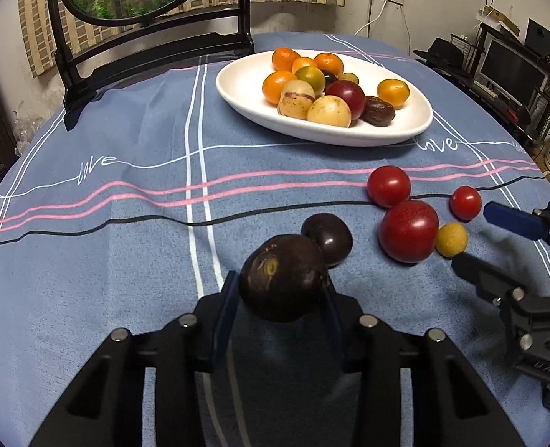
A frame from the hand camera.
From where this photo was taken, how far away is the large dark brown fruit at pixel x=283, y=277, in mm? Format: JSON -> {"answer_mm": 99}
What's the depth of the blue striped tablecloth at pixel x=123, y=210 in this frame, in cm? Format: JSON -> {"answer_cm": 14.8}
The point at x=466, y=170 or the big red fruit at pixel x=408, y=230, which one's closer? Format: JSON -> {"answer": "big red fruit at pixel x=408, y=230"}
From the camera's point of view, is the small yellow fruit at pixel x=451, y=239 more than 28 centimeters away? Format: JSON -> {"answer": false}
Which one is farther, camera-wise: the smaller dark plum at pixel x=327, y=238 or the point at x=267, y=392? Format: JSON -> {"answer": "smaller dark plum at pixel x=327, y=238"}
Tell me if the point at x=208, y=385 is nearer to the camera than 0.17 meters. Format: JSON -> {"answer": true}
